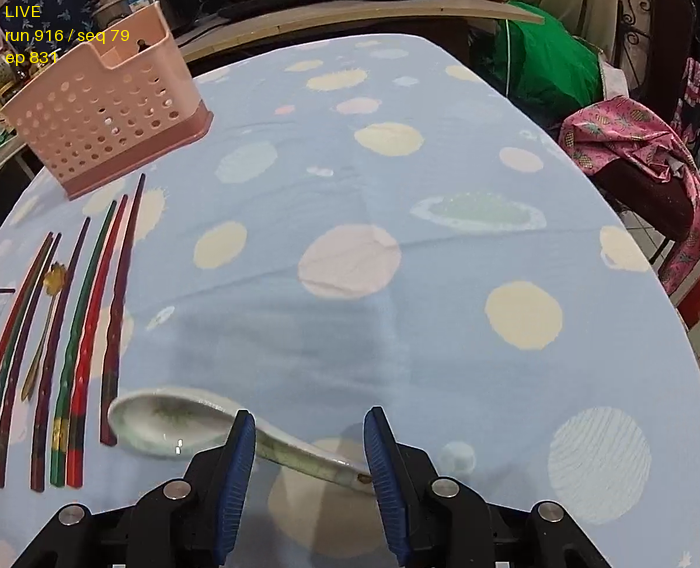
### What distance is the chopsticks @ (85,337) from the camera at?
~17.4 cm

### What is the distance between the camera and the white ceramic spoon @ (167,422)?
~13.1 cm

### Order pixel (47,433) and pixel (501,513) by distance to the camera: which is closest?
pixel (501,513)

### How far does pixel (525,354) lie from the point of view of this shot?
~13.4 cm

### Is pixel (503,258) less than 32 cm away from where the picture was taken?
yes

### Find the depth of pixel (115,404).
~12.8 cm

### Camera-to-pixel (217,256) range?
~19.3 cm

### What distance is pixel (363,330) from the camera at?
~15.1 cm

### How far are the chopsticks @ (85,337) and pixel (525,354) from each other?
~23.5 cm

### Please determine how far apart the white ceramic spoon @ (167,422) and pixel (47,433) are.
~9.8 cm

